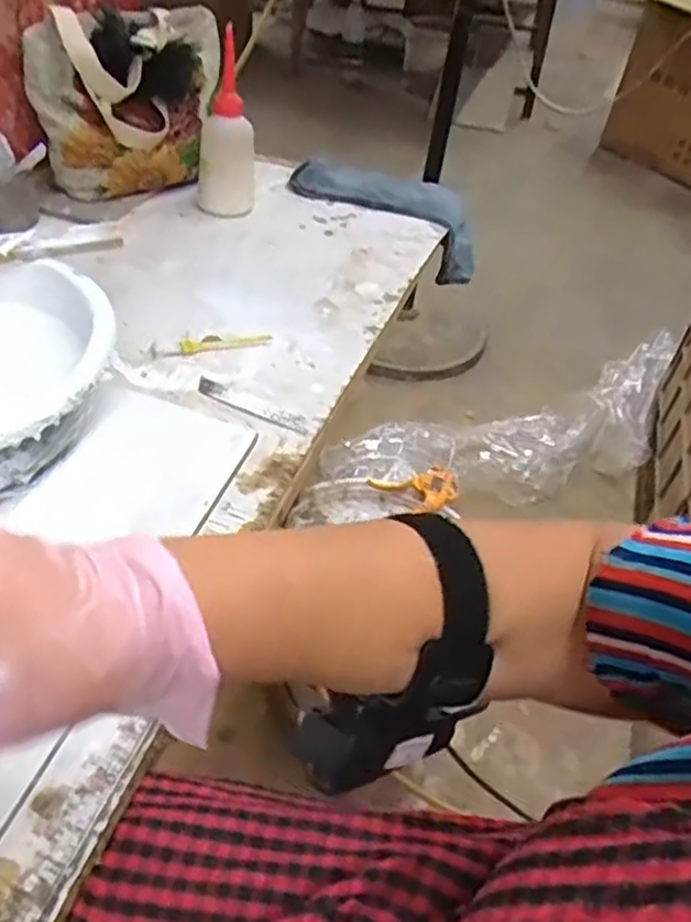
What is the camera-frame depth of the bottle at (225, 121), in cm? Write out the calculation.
Edge pixels: (231, 23), (216, 217)
Actual size parallel to the image plane ≈ 20.5 cm
Size in the image = √((231 − 216)² + (217 − 23)²) = 195 px
Focal length ≈ 750 px
Depth = focal length × actual size / size in the image = 750 × 20.5 / 195 = 78.8 cm
